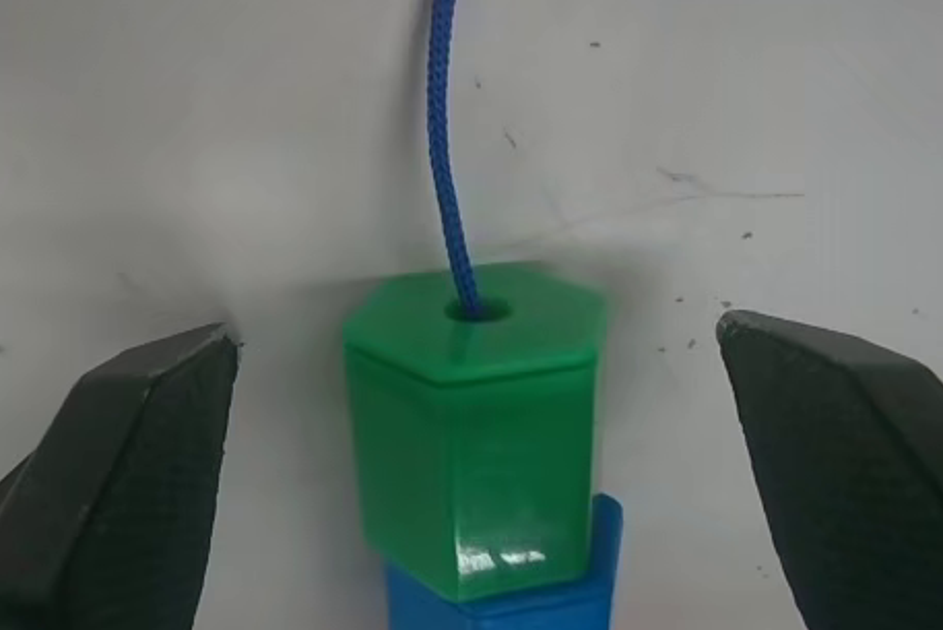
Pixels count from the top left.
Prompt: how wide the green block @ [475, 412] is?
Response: Best guess: 0.028 m.

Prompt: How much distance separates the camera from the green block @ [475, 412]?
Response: Looks like 0.086 m.

